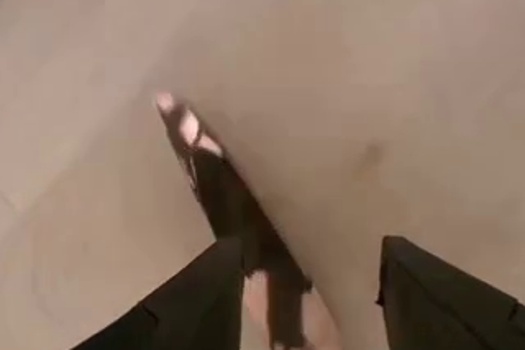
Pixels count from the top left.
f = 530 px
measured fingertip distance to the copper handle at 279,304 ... 45mm
